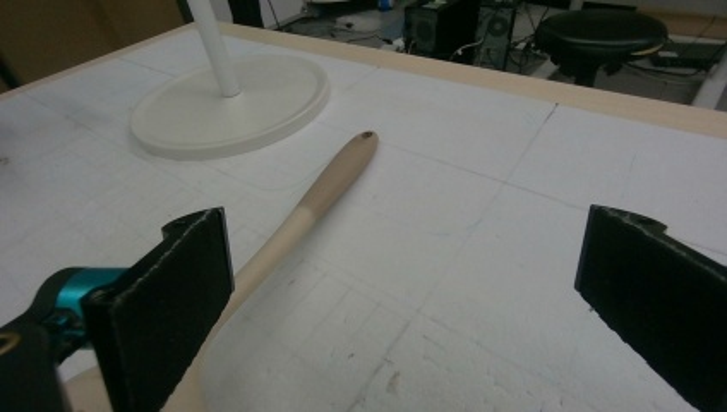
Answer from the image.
please estimate depth for the spot at <398, 335>
=> Approx. 19.2 centimetres.
Say how far the spot at <270, 126> is from the spot at <398, 335>.
=> Approx. 22.8 centimetres.
Could you estimate how far the spot at <151, 167> is from the camera?
=> Approx. 33.0 centimetres.
